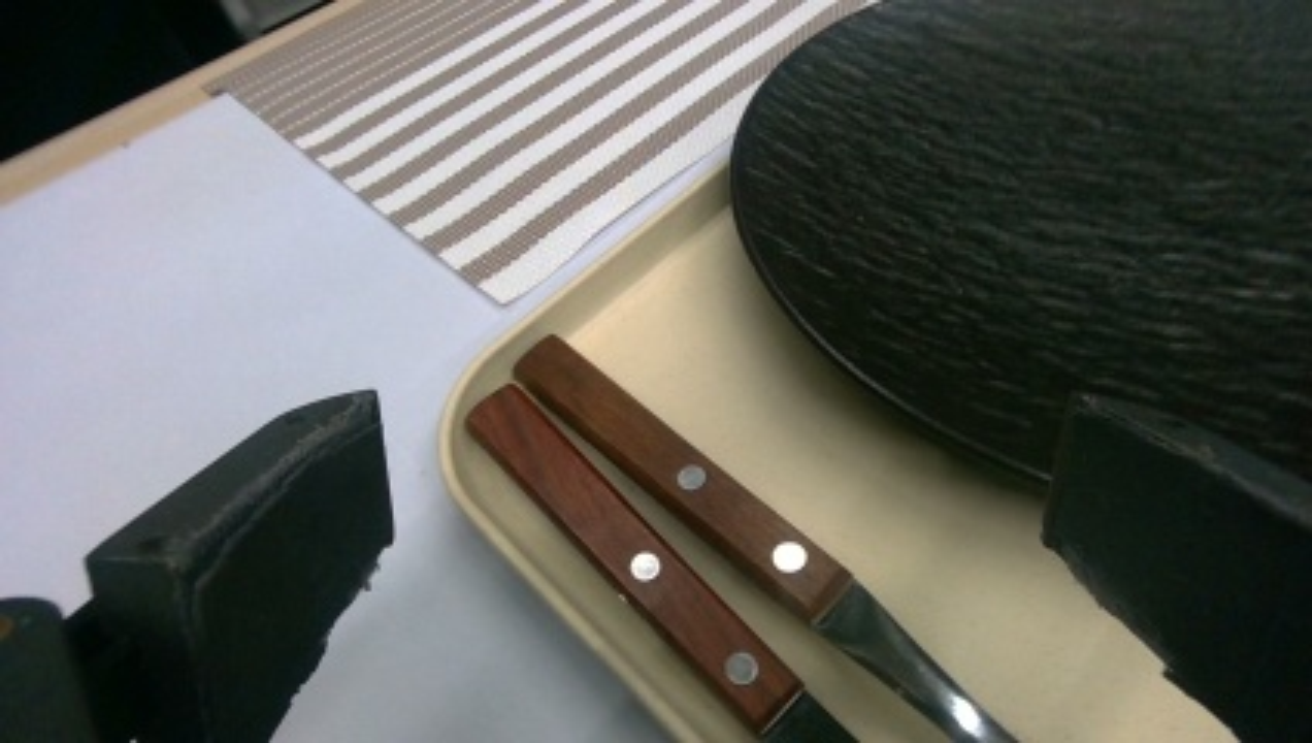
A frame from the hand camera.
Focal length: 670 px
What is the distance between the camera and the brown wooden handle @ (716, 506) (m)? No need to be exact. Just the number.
0.14
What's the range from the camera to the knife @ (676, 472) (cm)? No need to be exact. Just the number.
15
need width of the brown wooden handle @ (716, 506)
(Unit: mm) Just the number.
13
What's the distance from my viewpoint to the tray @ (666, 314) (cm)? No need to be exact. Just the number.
19
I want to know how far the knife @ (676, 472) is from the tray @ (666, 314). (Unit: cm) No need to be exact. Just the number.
6
